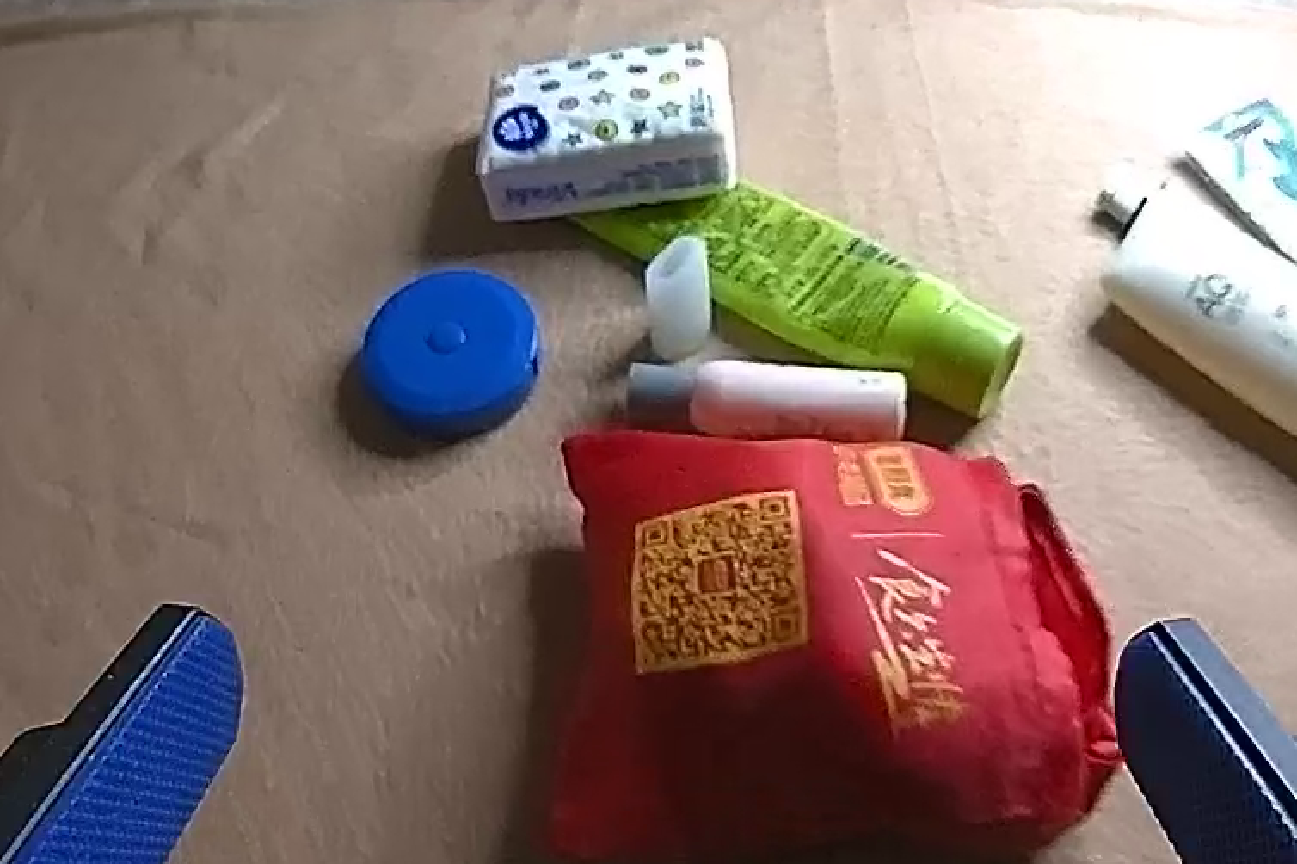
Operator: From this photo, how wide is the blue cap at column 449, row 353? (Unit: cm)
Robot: 5.0
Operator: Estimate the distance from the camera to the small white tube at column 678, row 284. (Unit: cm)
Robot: 28.6
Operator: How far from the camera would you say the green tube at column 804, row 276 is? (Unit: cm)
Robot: 30.4
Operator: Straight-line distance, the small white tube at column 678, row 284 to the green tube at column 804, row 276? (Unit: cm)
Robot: 4.0
